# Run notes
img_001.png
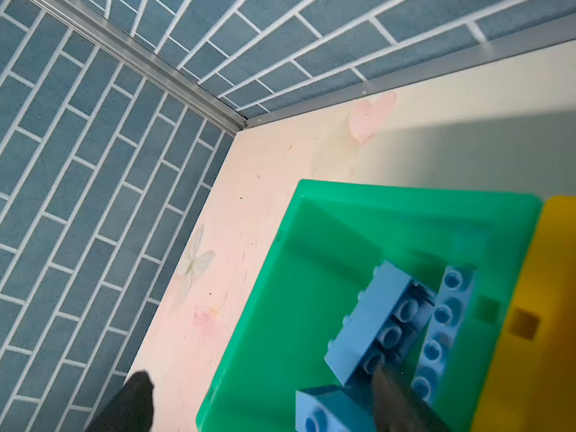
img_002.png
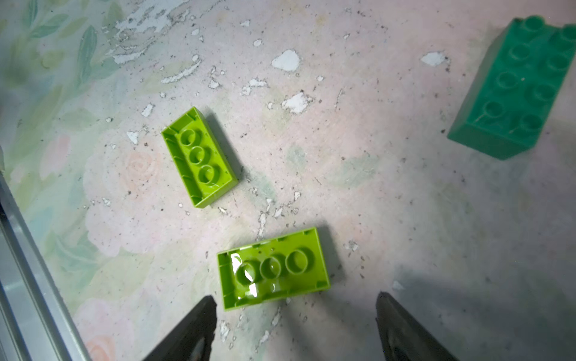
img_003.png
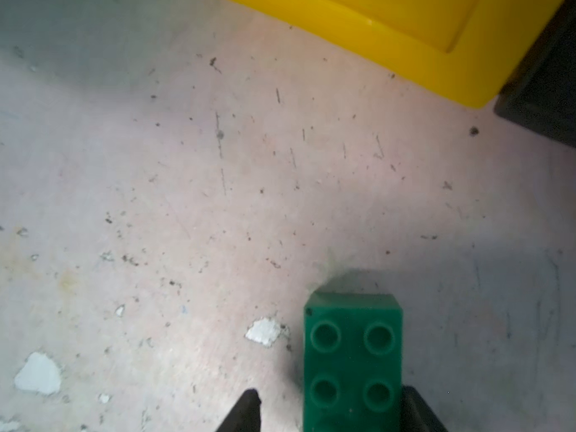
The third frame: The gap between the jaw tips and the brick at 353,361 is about 1.9 cm.
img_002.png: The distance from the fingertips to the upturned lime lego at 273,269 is 3.1 cm.
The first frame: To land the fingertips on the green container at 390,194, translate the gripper 5.8 cm right, 2.5 cm up and 6.4 cm forward.
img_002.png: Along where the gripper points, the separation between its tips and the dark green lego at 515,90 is 5.0 cm.
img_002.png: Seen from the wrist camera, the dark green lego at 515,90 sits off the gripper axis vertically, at 8.3 cm up.
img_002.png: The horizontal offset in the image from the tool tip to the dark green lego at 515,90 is 11.4 cm right.
